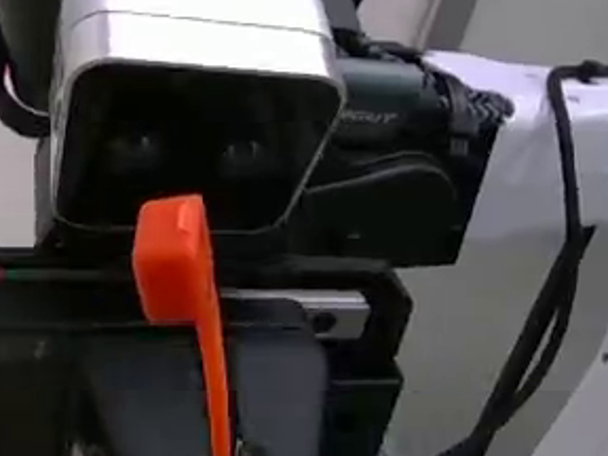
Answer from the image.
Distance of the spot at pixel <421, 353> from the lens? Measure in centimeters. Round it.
Approximately 96 centimeters

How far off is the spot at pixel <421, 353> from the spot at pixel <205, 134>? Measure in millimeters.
Approximately 858 millimeters

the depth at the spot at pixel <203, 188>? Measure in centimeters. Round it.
Approximately 14 centimeters

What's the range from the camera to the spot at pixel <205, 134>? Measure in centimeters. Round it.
Approximately 13 centimeters

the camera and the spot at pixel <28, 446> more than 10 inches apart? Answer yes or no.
No

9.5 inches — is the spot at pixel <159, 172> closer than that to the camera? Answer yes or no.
Yes

